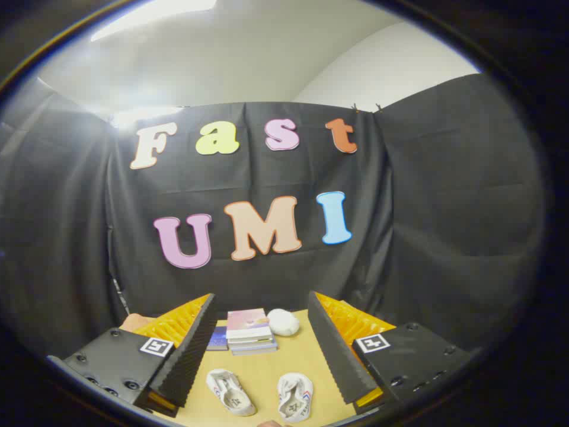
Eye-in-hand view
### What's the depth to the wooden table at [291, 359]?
47.6 centimeters.

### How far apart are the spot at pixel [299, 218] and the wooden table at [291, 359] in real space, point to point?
73.2 centimeters.

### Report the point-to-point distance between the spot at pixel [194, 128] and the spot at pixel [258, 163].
46.0 centimeters.

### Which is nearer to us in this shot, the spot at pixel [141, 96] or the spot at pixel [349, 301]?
The spot at pixel [349, 301].

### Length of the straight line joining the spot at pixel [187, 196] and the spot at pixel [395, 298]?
136.0 centimeters.

